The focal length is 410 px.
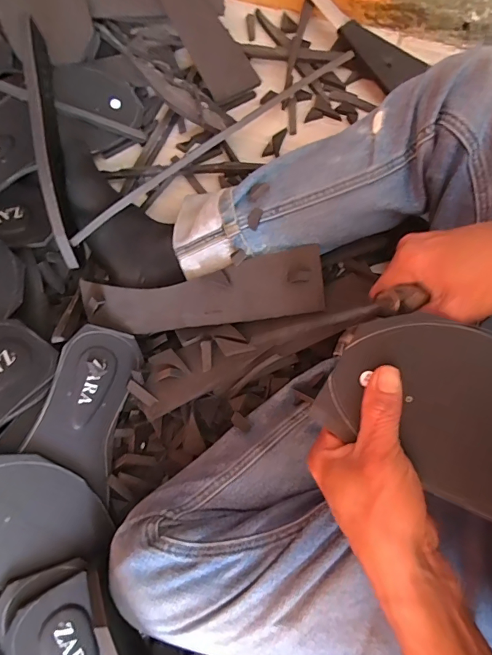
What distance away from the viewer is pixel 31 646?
32.7 centimetres

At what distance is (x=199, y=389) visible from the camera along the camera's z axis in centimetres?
42.4

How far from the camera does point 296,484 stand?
1.199ft

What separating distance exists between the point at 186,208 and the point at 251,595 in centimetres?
38.9

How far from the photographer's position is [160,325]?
0.436 metres

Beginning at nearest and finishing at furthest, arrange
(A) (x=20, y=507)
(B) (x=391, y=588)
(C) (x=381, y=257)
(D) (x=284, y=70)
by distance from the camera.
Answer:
(B) (x=391, y=588)
(A) (x=20, y=507)
(C) (x=381, y=257)
(D) (x=284, y=70)

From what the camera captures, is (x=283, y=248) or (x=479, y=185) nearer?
(x=479, y=185)

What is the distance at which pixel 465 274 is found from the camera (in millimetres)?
265

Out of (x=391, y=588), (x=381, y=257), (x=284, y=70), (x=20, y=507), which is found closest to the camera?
(x=391, y=588)

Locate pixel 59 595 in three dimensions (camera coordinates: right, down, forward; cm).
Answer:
(-15.7, 22.6, 34.3)

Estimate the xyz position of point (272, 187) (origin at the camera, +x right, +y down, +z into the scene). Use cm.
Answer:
(2.8, -14.9, 43.3)

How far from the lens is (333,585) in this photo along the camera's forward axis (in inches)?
12.62

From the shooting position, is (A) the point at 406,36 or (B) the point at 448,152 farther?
(A) the point at 406,36

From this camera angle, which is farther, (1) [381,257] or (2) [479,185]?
(1) [381,257]

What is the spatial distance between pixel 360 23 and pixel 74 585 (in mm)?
739

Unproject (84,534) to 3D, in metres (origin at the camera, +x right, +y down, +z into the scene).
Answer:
(-0.150, 0.193, 0.379)

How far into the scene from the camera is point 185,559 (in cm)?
31.6

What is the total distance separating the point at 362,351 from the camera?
0.269 m

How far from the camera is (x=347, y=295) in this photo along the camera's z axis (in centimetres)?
44.7

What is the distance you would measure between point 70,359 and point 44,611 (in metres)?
0.212

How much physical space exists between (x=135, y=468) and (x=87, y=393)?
0.304ft

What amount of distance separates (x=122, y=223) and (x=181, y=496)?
28.9 cm
